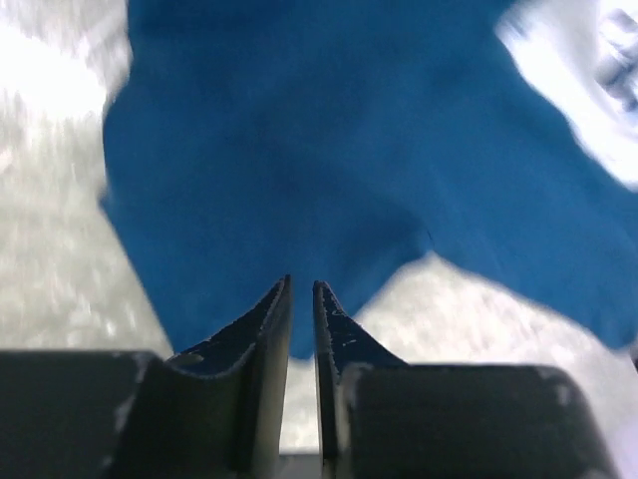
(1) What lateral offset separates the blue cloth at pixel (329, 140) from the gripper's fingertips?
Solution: Right by 1.1 cm.
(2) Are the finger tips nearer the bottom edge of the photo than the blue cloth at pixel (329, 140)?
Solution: Yes.
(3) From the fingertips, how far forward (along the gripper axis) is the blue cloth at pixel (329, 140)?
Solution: About 7.5 cm.
